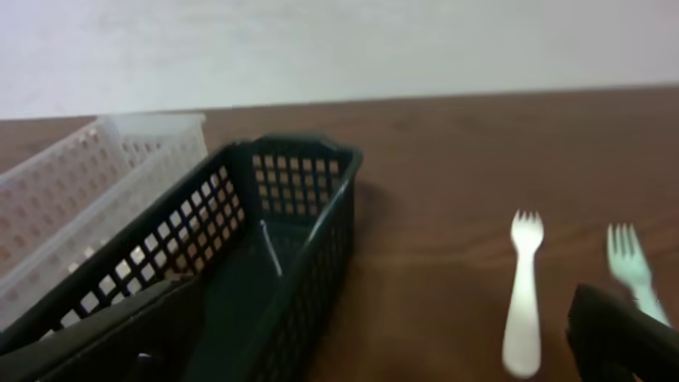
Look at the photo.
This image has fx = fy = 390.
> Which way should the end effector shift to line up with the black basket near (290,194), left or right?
left
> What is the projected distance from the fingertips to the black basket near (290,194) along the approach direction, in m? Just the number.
0.240
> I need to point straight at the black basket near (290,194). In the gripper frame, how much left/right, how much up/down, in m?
left: 0.085 and down: 0.098
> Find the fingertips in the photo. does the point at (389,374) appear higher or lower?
Lower
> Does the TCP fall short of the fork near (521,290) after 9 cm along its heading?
Yes
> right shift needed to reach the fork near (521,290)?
Yes
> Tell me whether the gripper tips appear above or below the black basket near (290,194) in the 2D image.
Below
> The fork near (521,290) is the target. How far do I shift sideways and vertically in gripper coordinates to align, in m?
right: 0.101 and down: 0.131
